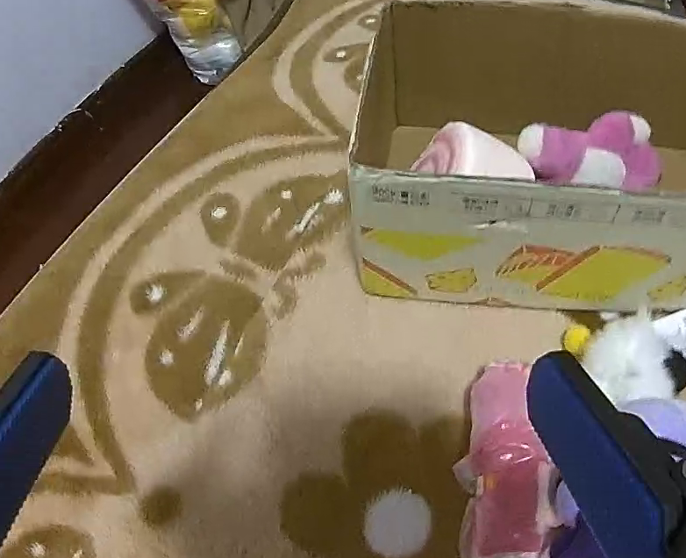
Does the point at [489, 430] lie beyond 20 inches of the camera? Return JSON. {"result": false}
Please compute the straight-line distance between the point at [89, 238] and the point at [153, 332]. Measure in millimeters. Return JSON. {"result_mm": 112}
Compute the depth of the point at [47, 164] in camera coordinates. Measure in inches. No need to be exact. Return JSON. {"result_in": 42}
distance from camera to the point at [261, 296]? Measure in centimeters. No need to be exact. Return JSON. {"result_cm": 33}
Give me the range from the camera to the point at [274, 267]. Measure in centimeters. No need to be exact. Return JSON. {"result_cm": 35}
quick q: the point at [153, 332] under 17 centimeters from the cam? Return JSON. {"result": false}
